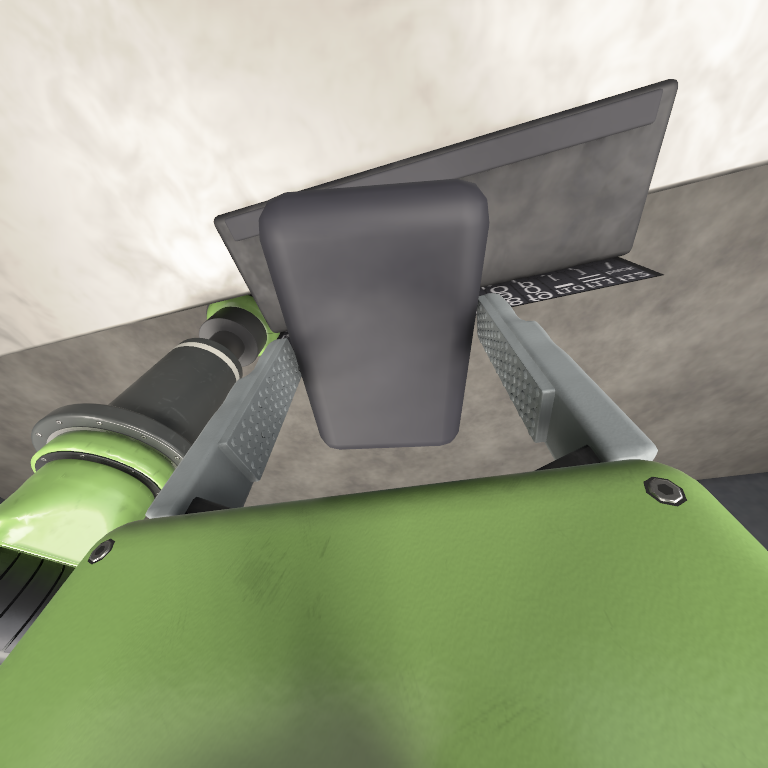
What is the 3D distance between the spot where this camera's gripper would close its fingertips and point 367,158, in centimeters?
27.8

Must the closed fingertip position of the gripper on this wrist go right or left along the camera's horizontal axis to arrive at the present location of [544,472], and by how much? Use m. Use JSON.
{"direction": "right", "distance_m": 0.028}

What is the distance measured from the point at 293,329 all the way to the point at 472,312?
79 mm

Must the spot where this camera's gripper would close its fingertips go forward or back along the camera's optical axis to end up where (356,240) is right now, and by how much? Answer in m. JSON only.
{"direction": "back", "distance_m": 0.044}

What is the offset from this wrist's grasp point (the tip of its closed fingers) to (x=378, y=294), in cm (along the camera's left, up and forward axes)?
(0.1, 1.1, -3.2)

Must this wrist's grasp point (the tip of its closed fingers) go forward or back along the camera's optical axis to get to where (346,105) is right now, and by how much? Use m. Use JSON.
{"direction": "forward", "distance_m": 0.137}

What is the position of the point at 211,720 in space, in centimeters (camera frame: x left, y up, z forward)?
(1.9, -3.8, 3.1)

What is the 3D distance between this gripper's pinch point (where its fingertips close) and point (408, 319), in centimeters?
2.8

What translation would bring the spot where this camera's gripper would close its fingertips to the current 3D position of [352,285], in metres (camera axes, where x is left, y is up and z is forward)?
(0.011, 0.014, -0.035)

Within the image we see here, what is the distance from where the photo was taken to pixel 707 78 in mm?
269

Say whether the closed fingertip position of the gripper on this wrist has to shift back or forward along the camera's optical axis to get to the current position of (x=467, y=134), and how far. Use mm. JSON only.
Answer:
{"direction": "forward", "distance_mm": 150}

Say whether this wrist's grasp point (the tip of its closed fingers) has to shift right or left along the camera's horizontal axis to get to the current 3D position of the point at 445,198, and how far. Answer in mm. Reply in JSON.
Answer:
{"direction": "right", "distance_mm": 22}

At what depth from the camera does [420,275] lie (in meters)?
0.107

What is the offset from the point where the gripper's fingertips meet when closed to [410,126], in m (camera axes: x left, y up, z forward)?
(-0.029, 0.245, 0.147)

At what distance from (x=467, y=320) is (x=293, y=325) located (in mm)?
76

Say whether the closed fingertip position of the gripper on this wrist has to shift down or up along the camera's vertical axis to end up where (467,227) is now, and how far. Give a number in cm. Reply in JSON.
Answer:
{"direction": "up", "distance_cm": 3.0}

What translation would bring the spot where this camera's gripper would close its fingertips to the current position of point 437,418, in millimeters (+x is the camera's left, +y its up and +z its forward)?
(-31, -44, 11)

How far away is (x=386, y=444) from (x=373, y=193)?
126 mm

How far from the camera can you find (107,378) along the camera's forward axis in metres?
1.432

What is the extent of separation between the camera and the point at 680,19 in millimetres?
247
